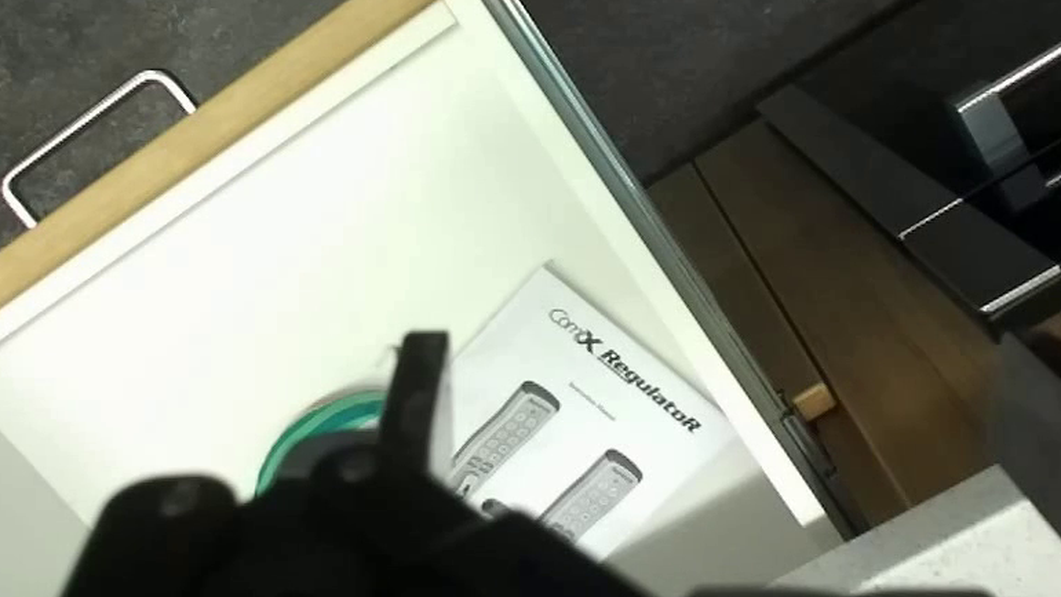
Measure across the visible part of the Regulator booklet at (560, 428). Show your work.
Real size: about 14.6 cm
Edges: (464, 350), (657, 507)
Size in pixels = sqrt((657 - 464)^2 + (507 - 350)^2) = 249 px
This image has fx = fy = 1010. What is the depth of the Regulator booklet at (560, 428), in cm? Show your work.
Depth = focal length * real size / size in pixels = 1010 * 14.6 / 249 = 59.2 cm
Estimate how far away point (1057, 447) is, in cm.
14.1
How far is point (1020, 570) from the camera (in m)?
0.41
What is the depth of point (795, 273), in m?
0.77
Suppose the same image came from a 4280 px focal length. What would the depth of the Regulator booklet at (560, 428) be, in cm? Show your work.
Depth = focal length * real size / size in pixels = 4280 * 14.6 / 249 = 251.0 cm
